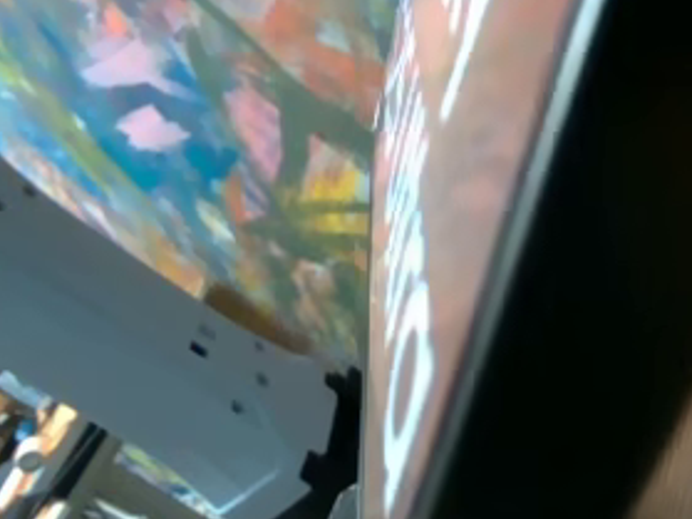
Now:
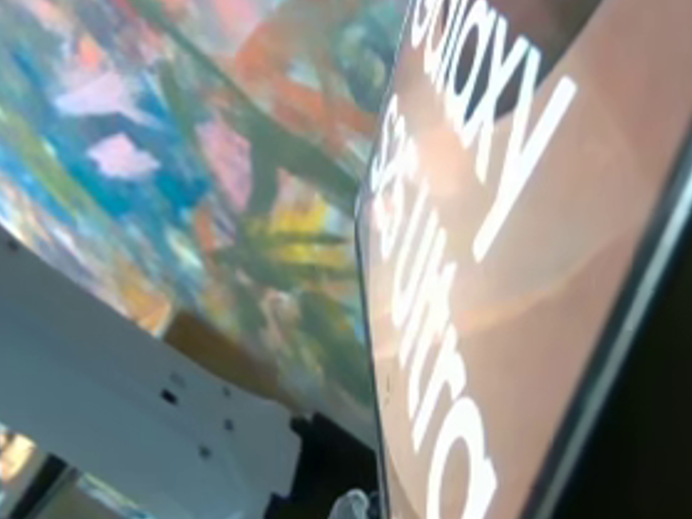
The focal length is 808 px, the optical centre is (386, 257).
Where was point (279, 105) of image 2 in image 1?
[308, 70]
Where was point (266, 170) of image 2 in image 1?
[297, 137]
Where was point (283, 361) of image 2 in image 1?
[318, 334]
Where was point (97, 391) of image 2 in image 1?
[121, 343]
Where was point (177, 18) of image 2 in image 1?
out of view
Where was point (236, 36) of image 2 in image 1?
out of view
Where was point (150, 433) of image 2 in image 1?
[177, 388]
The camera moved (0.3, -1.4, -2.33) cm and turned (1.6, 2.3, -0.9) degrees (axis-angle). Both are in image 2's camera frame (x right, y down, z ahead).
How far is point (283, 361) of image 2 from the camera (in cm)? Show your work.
Match in image 1: (318, 334)
Lens distortion: small
Corrected for the turn = (318, 334) rotated by (-1.6, -2.3, 0.9) degrees = (284, 356)
Disparity in y = 356 - 361 = -5 px, too small to triangulate
Depth ≈ 163.8 cm
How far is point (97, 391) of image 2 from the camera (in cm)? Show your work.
Match in image 1: (121, 343)
Lens distortion: small
Corrected for the turn = (121, 343) rotated by (-1.6, -2.3, 0.9) degrees = (82, 363)
Disparity in y = 363 - 391 = -28 px
Pixels from centre = 363 - 257 = 106 px
Depth = (focal length × move down - pixels from centre × move ahead) / disparity = (808 × (-1.4) - 106 × (-2.33)) / (-28) = (-1131.2 - (-246.98)) / (-28) = -884.22 / (-28) = 31.6 cm
